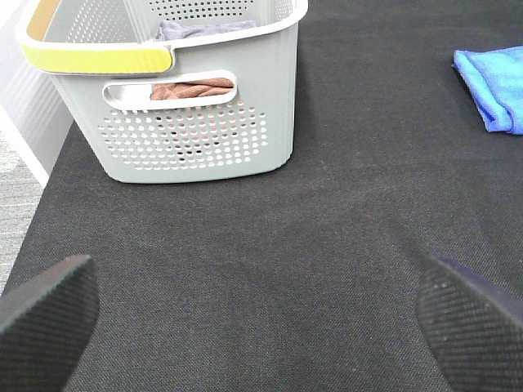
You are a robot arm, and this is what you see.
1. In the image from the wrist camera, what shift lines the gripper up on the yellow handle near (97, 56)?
4.7in left / 1.9in up
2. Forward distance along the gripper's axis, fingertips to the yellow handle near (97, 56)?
approx. 8.7in
